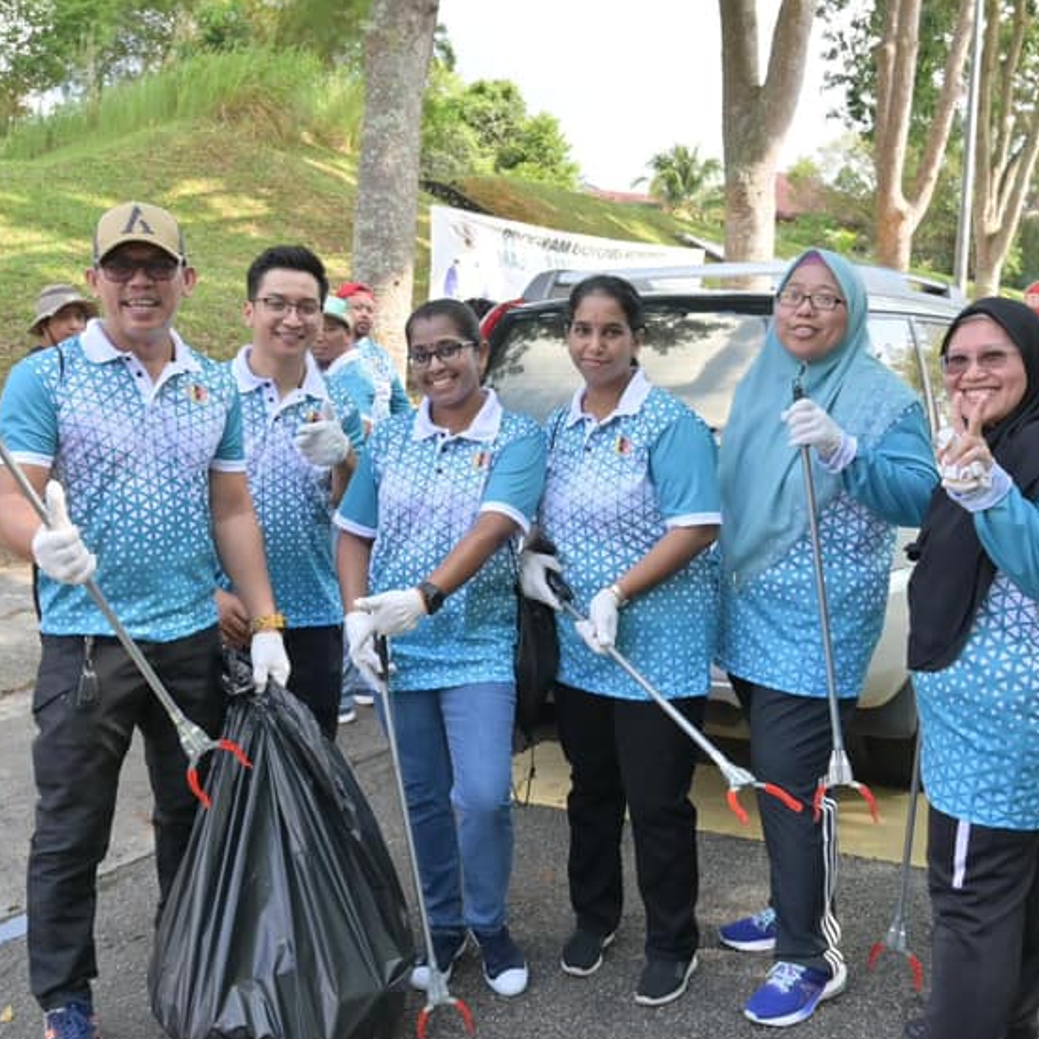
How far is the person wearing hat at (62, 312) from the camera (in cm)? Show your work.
Edge pixels: (33, 314), (97, 314)
Actual size ~ 27.2 cm
Apparent size = 97 - 33 = 64 px
Focal length ~ 1250 px
Depth = focal length * actual size / apparent size = 1250 * 27.2 / 64 = 531.2 cm
